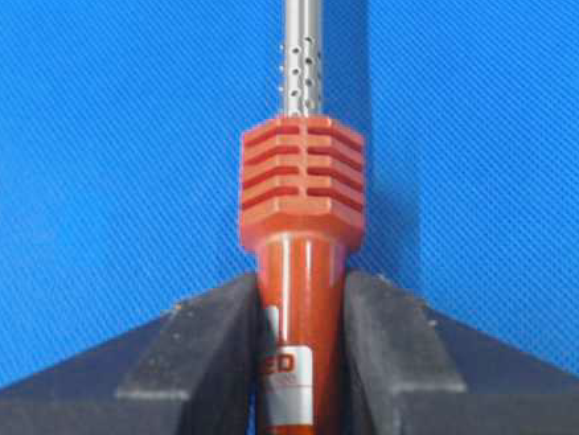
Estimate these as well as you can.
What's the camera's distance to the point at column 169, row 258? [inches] The estimated depth of the point at column 169, row 258 from the camera is 6.3 inches.
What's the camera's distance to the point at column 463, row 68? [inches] The estimated depth of the point at column 463, row 68 from the camera is 6.9 inches.
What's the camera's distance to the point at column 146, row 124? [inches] The estimated depth of the point at column 146, row 124 from the camera is 6.9 inches.
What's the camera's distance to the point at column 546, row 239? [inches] The estimated depth of the point at column 546, row 239 from the camera is 6.1 inches.
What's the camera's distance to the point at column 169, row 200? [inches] The estimated depth of the point at column 169, row 200 from the camera is 6.6 inches.
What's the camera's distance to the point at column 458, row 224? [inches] The estimated depth of the point at column 458, row 224 from the camera is 6.3 inches.
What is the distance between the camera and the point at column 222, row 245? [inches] Relative to the camera, the point at column 222, row 245 sits at a depth of 6.4 inches.
